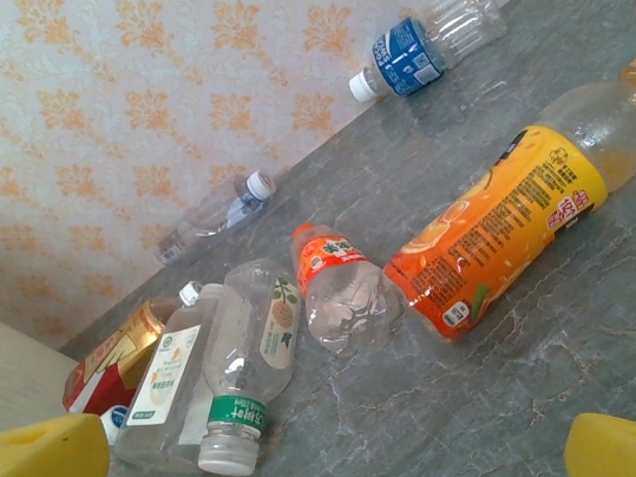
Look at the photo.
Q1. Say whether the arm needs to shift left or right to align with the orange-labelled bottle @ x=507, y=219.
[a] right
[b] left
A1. [a] right

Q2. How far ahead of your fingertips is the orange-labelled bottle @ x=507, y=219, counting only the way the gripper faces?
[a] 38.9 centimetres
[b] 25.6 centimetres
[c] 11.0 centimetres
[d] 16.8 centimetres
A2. [d] 16.8 centimetres

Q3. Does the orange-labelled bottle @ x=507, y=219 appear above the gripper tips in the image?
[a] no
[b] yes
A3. [b] yes

